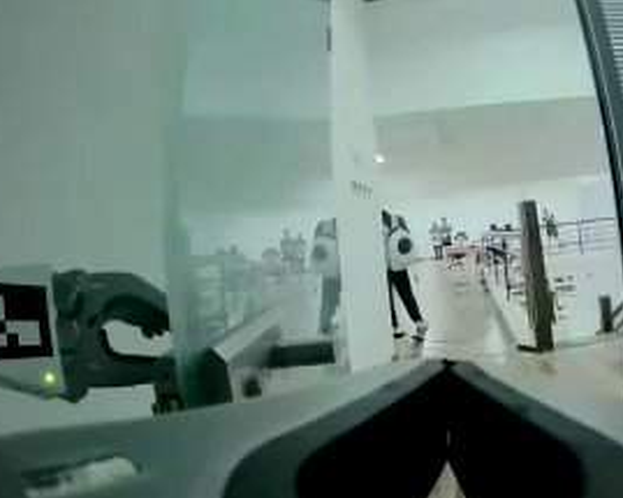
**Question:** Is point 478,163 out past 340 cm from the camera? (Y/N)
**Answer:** N

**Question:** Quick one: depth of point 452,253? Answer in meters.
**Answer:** ~3.055 m

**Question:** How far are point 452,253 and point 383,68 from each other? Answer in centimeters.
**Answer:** ~179.1 cm

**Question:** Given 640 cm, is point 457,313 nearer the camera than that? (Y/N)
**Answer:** Y

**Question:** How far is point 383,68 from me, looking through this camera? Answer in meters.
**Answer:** ~2.633 m

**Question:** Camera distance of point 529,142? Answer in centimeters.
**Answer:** ~244.4 cm

